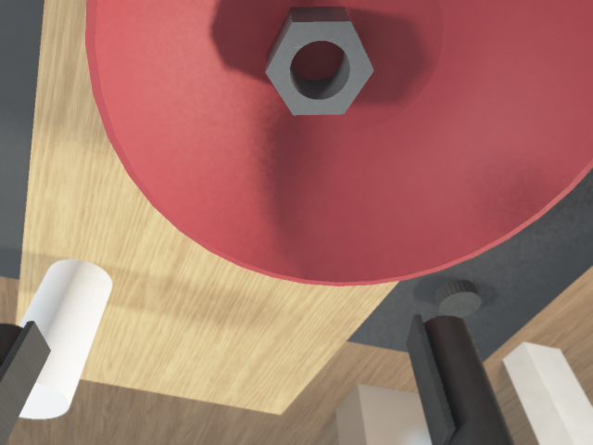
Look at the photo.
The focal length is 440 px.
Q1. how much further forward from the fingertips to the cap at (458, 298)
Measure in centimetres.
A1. 13.7 cm

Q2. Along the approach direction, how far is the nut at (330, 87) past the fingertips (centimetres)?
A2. 12.4 cm

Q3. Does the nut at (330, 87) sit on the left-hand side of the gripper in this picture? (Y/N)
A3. N

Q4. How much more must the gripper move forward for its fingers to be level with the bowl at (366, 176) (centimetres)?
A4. 12.9 cm

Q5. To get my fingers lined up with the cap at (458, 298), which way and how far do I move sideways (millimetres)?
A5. right by 129 mm

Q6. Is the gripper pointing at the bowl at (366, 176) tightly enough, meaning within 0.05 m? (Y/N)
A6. N

